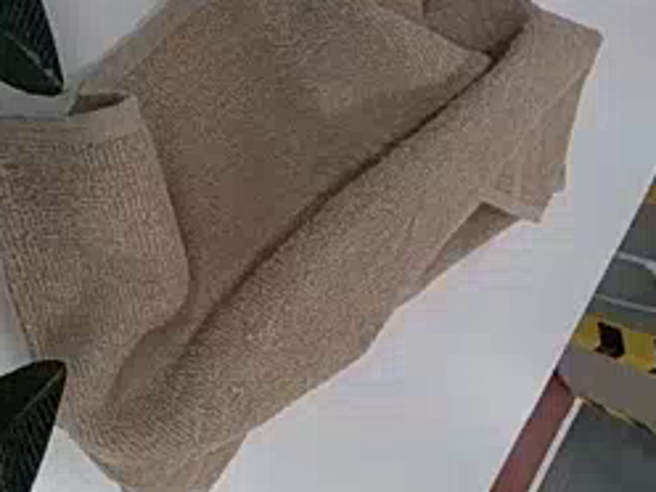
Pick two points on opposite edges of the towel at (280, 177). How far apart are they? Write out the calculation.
Physical size ~ 25.9 cm
Edge pixels: (36, 351), (530, 1)
Apparent size = sqrt((530 - 36)**2 + (351 - 1)**2) = 605 px
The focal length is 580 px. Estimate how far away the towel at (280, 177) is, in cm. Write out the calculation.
Distance = focal length * physical size / apparent size = 580 * 25.9 / 605 = 24.8 cm
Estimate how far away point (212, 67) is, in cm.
24.4
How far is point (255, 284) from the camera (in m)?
0.226
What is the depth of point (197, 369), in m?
0.216
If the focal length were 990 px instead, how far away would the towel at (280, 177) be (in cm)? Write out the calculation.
Distance = focal length * physical size / apparent size = 990 * 25.9 / 605 = 42.4 cm
